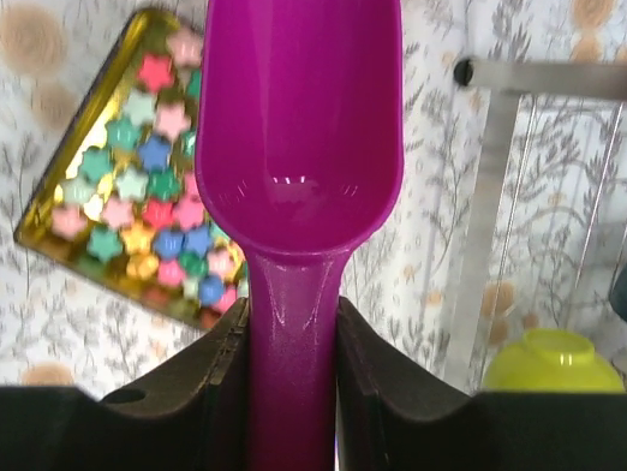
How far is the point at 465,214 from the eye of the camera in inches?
16.37

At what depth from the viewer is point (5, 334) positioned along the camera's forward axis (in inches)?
13.73

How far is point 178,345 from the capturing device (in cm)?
39.0

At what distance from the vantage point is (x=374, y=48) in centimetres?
14.1

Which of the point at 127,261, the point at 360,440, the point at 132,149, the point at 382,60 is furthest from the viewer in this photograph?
the point at 127,261

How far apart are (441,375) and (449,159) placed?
22.0 centimetres

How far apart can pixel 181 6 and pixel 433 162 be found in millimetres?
221

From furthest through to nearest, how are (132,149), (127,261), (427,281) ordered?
(427,281) → (127,261) → (132,149)

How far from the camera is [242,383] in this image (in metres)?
0.105

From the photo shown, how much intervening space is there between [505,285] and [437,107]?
0.189 m

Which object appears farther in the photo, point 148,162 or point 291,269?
point 148,162

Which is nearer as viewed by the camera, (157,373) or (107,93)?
(157,373)

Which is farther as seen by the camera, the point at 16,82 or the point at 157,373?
the point at 16,82

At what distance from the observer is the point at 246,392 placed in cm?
11.3

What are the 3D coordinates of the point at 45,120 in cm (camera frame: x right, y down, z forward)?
(-17.8, -7.6, 30.5)

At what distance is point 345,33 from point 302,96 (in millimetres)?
24

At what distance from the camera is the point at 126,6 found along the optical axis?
0.965 feet

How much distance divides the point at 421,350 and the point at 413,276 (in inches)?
3.22

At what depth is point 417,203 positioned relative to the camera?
39.9cm

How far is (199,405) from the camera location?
2.48 inches

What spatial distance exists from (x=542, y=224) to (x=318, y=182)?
0.368m

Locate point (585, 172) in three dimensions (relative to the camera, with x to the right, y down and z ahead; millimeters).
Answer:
(245, -57, 432)

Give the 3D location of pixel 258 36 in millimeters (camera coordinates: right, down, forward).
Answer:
(-17, -62, 146)
